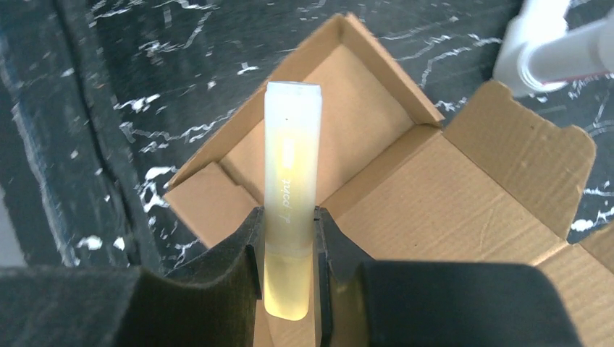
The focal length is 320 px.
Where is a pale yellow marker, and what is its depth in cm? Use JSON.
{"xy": [292, 99], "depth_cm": 12.1}
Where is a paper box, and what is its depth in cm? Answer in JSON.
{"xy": [463, 193], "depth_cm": 17.7}
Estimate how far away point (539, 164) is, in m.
0.148
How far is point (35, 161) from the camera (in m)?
0.310
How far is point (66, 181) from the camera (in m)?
0.311
